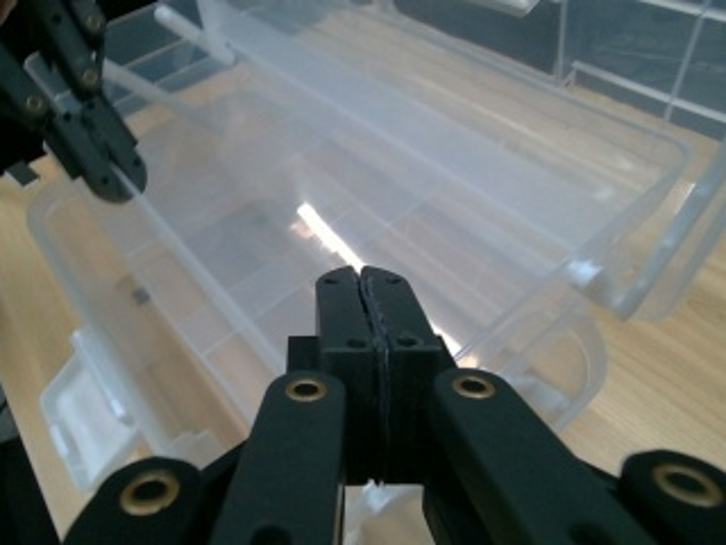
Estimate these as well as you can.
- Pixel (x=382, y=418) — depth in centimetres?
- I'd say 8.0 centimeters.
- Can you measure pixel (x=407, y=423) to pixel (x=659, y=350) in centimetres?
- The distance is about 32.4 centimeters.
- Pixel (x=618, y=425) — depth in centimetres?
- About 31.0 centimeters from the camera.
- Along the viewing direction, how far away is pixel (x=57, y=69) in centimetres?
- It's roughly 19.3 centimeters from the lens.
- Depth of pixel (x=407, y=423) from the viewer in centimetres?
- It's roughly 7.9 centimeters from the lens.
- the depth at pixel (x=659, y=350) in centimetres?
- Somewhere near 34.2 centimeters.
